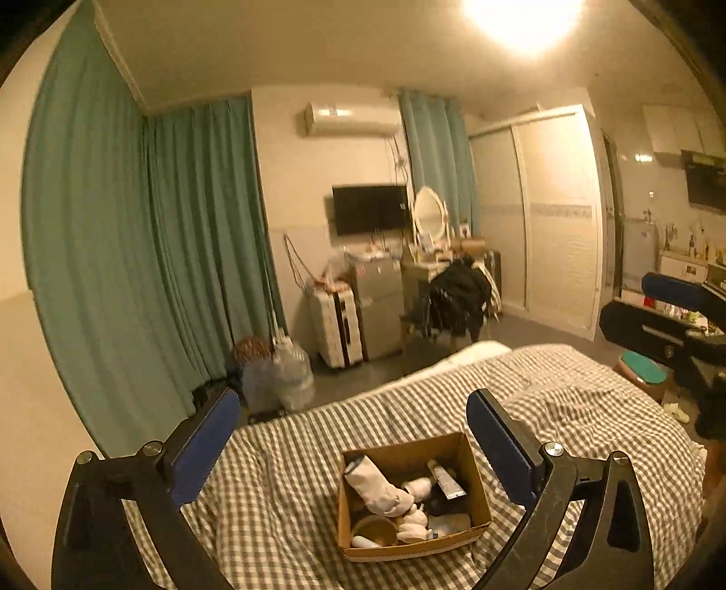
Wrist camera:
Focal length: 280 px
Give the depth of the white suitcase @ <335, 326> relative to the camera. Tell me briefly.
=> Roughly 2.07 meters.
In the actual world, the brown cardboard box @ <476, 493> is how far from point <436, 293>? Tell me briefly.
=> 1.33 meters or so.
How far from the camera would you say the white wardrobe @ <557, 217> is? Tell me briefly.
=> Looks like 1.94 meters.
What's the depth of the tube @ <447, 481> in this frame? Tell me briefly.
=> Roughly 0.39 meters from the viewpoint.
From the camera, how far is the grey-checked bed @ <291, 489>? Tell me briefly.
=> Roughly 0.45 meters from the viewpoint.
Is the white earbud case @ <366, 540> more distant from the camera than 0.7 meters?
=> no
